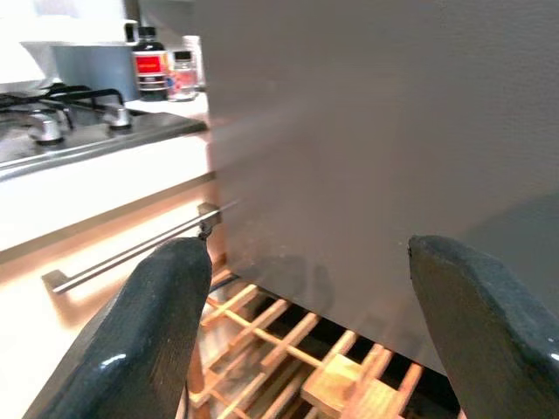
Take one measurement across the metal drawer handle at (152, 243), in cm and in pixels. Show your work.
Physical span: about 18.7 cm
Endpoints: (51, 289), (220, 213)
Apparent span = sqrt((220 - 51)^2 + (289 - 213)^2) = 185 px
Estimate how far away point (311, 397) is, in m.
0.326
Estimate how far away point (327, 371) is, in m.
0.340
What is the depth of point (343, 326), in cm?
39.8
